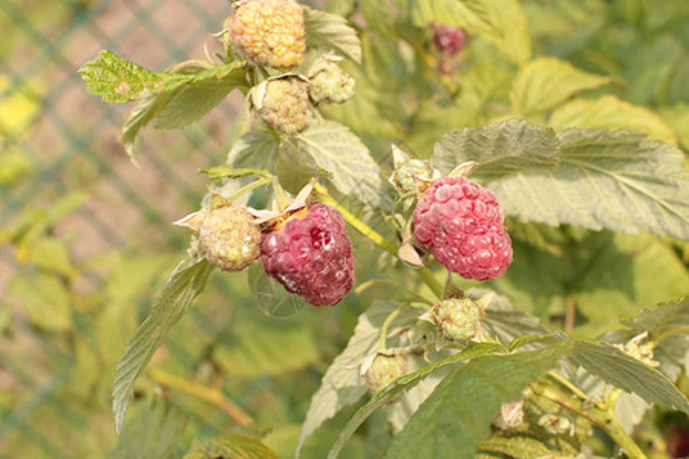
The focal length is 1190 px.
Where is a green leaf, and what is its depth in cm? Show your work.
Pixel: (156, 329)
Opposite edges: (115, 424), (201, 259)
Apparent size = √((201 − 115)² + (424 − 259)²) = 186 px
Actual size ≈ 3.4 cm
Depth = focal length × actual size ÷ apparent size = 1190 × 3.4 ÷ 186 = 21.8 cm
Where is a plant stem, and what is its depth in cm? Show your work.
Pixel: (375, 237)
Opposite edges: (314, 187), (441, 291)
Apparent size = √((441 − 314)² + (291 − 187)²) = 164 px
Actual size ≈ 3.3 cm
Depth = focal length × actual size ÷ apparent size = 1190 × 3.3 ÷ 164 = 23.9 cm
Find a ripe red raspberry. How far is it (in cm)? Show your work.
Pixel: (463, 228)
Opposite edges: (429, 188), (501, 274)
Apparent size = √((501 − 429)² + (274 − 188)²) = 112 px
Actual size ≈ 2.0 cm
Depth = focal length × actual size ÷ apparent size = 1190 × 2.0 ÷ 112 = 21.2 cm
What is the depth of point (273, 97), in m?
0.221
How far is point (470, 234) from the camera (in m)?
0.217
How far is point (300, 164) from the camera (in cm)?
22.4
